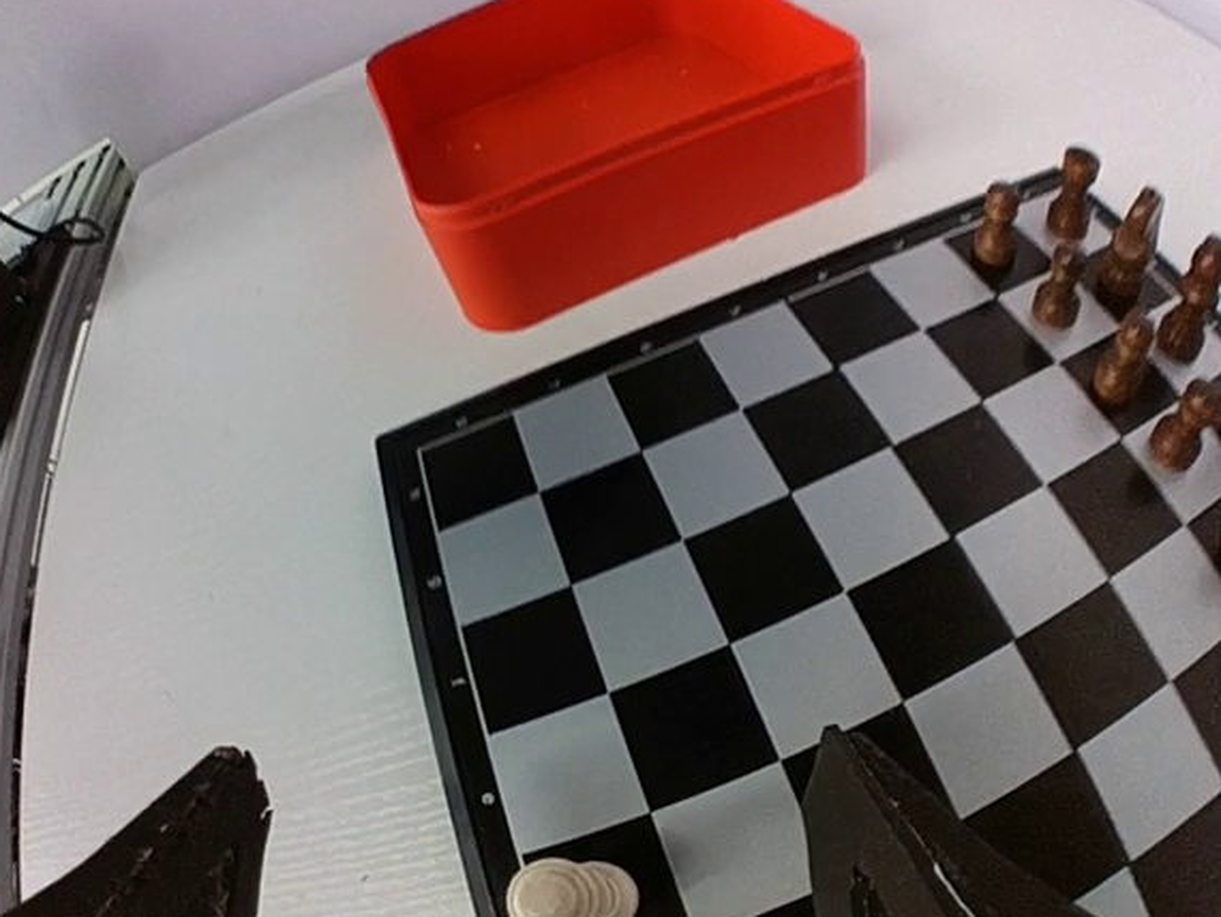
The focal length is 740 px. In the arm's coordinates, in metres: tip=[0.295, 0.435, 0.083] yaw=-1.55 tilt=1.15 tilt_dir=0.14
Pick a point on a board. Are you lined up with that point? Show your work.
Board: at (770, 545)
Going straight down, the gripper lands at: (618, 837)
Gap right in the image ≈ 0.044 m
Gap up in the image ≈ 0.069 m
Image right, in the arm's axes = (cos(yaw), sin(yaw)) = (cos(-1.55), sin(-1.55)) = (0.021, -1.000)
Image up, in the arm's axes = (-sin(yaw), cos(yaw)) = (1.000, 0.021)
Move = gap right × image right + gap up × image up = 0.044 × (0.021, -1.000) + 0.069 × (1.000, 0.021) = (0.070, -0.043) m
Target = tip + move = (0.295, 0.435) + (0.070, -0.043) = (0.365, 0.392) m
Distance to move = √(0.070² + (-0.043)²) = 0.082 m
Lined up (within 0.02 m)? 0.082 ≥ 0.02, so no
